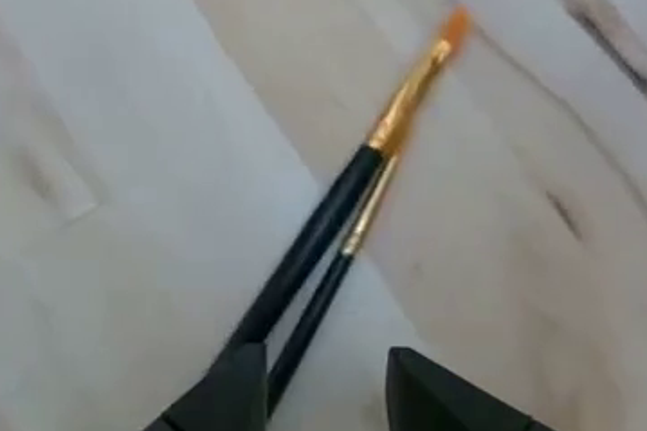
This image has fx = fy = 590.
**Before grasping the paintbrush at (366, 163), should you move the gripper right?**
yes

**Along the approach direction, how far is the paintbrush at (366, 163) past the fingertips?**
~0.041 m

